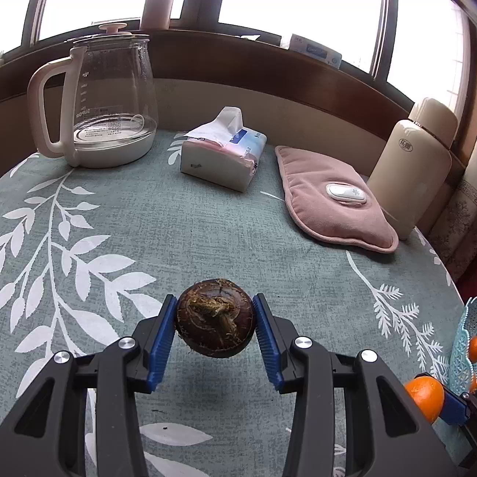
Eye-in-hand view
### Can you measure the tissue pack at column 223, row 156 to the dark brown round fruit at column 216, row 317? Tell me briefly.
Around 206 mm, point to point.

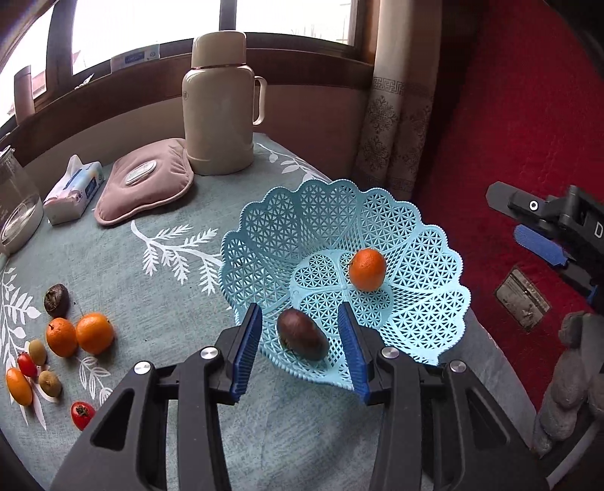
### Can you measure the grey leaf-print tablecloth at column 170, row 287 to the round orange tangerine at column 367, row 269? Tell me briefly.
Around 188 mm, point to point.

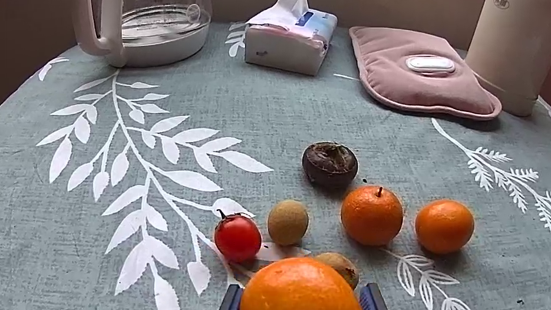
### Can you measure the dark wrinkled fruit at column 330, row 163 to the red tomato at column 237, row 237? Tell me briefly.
Around 94 mm, point to point.

